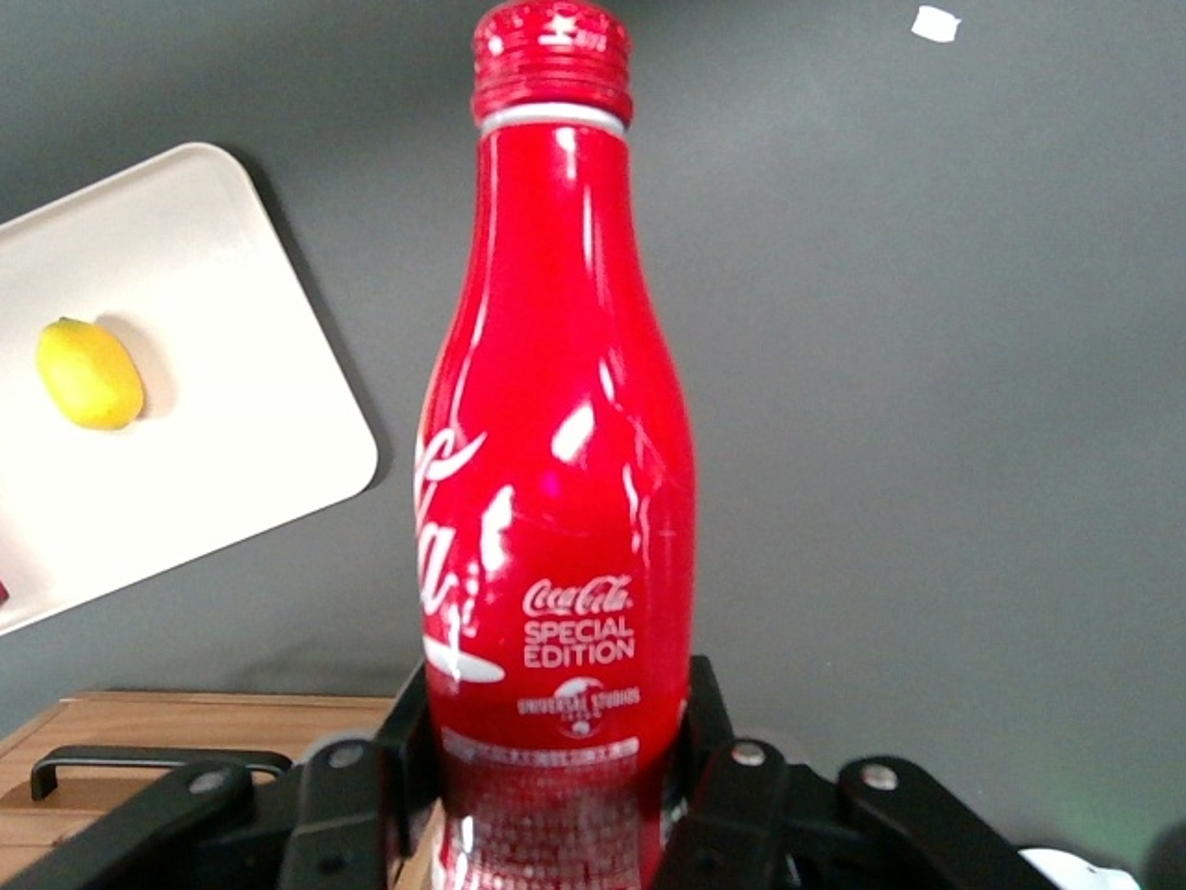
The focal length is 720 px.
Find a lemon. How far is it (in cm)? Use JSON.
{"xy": [88, 371], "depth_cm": 48.1}
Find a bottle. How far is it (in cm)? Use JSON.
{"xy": [553, 444], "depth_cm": 10.7}
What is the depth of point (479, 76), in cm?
12.0
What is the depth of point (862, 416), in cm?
53.5
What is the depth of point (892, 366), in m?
0.527
